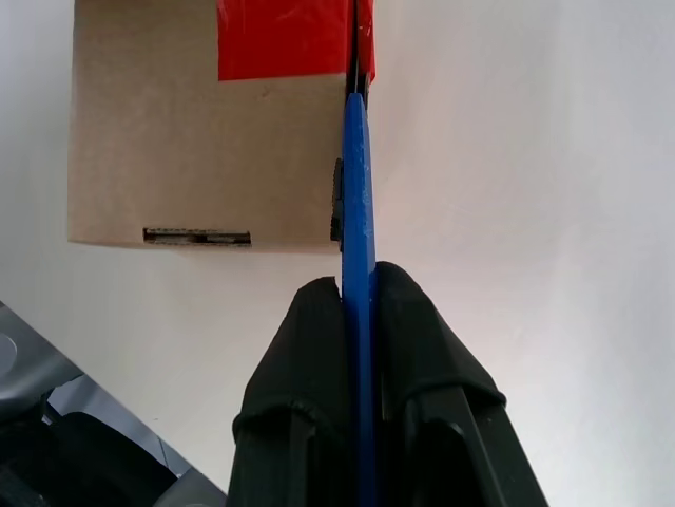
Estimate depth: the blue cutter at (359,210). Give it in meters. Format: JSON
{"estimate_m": 0.09}
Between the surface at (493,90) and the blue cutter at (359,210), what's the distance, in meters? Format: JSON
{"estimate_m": 0.14}
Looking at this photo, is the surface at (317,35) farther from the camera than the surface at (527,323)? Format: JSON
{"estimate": false}
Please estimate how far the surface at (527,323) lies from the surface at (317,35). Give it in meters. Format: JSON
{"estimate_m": 0.15}
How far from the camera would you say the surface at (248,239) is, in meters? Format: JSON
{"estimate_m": 0.13}
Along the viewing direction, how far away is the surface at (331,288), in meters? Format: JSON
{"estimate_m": 0.08}
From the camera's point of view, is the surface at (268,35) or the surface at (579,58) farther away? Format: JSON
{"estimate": "surface at (579,58)"}
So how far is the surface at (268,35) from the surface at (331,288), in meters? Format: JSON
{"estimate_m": 0.09}
